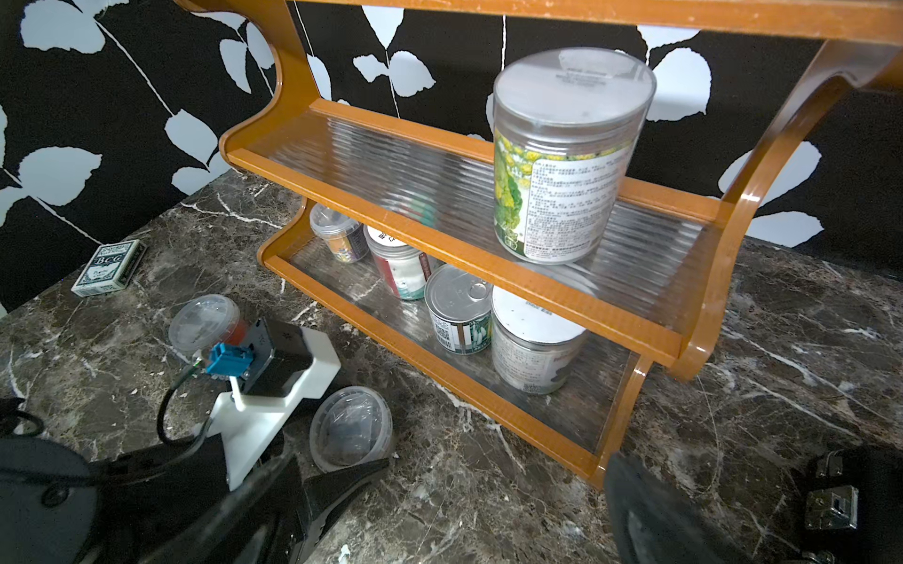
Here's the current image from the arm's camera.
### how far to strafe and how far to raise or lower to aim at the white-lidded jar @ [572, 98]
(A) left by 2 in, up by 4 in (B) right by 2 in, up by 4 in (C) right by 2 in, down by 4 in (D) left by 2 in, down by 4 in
(B) right by 2 in, up by 4 in

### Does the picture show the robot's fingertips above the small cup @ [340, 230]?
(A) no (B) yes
(A) no

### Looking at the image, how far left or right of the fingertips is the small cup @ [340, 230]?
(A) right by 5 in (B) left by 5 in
(B) left by 5 in

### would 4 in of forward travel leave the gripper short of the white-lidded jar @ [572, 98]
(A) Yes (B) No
(A) Yes

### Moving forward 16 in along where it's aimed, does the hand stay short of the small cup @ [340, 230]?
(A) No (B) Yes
(A) No

